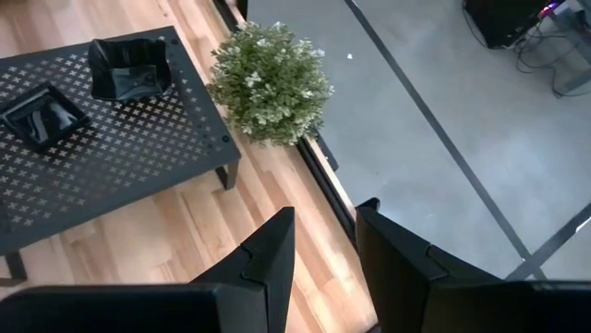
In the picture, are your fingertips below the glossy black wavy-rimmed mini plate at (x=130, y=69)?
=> yes
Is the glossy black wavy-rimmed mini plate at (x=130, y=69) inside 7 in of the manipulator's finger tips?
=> no
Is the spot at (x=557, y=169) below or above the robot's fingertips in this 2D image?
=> above
